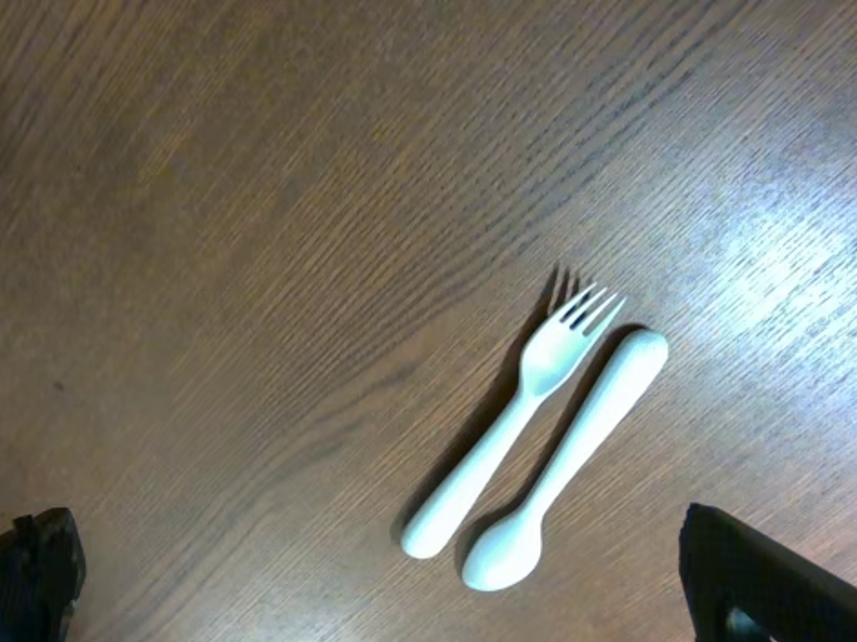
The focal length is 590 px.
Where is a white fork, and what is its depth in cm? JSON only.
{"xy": [555, 351], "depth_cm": 25.5}
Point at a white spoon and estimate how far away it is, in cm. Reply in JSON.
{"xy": [506, 548], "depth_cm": 29.1}
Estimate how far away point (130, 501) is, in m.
0.290
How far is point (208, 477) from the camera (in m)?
0.285
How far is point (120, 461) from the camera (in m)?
0.282
